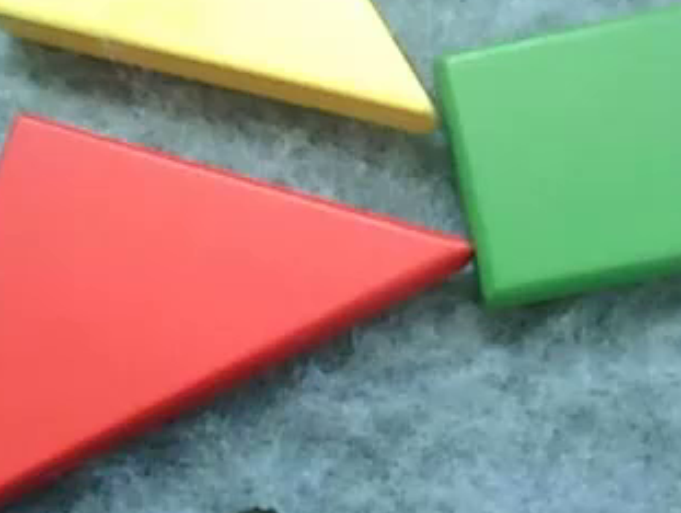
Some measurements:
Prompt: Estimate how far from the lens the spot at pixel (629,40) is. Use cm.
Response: approximately 13.3 cm

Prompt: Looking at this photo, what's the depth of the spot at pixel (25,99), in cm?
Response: approximately 15.0 cm

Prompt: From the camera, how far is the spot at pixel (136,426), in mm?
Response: approximately 127 mm

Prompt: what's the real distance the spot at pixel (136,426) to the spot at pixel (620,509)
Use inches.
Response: approximately 2.5 in

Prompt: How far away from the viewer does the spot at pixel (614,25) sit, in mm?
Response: approximately 134 mm

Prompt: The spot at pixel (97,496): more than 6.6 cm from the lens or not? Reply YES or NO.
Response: YES

